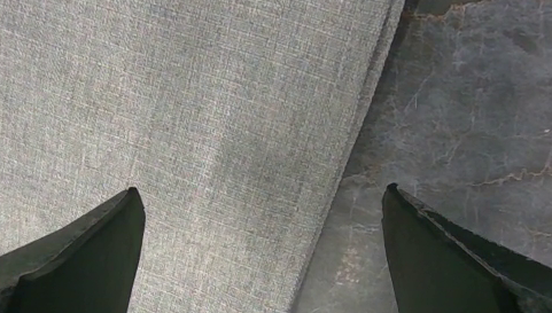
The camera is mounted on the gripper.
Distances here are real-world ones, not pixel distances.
The distance separating the spot at pixel (226, 51) and the spot at pixel (99, 271) is roughly 92 millimeters.
The spot at pixel (119, 198) lies at roughly 131 millimeters from the camera.
Of the spot at pixel (99, 271) and the spot at pixel (78, 100), the more distant from the viewpoint is the spot at pixel (78, 100).
